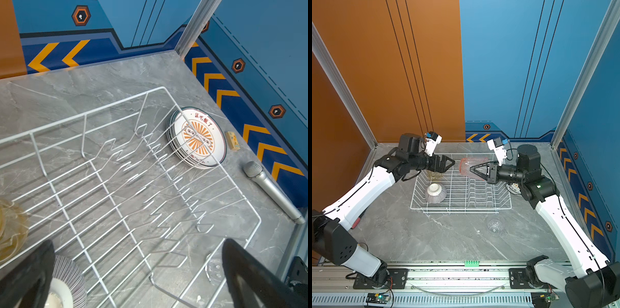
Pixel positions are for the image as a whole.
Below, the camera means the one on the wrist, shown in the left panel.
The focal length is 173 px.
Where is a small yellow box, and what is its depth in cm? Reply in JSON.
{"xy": [233, 140], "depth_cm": 57.7}
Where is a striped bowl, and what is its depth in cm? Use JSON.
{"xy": [67, 282], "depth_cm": 22.9}
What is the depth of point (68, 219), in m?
0.31
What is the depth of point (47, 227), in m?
0.30
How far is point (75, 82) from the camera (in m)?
0.45
